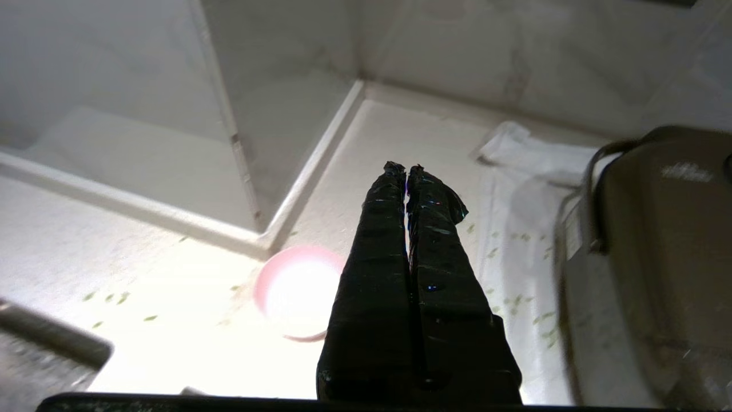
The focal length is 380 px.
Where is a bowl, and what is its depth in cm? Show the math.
Position in the image: (288, 291)
Opposite edges: (282, 334), (307, 245)
Size in pixels = √((307 - 282)² + (334 - 245)²) = 92 px
True size ≈ 11.2 cm
Distance = focal length · true size / size in pixels = 380 · 11.2 / 92 = 46.3 cm
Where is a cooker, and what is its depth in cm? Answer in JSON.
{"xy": [658, 257], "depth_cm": 32.6}
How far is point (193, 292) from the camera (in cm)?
48.0
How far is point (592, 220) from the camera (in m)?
0.413
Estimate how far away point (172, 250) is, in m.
0.513
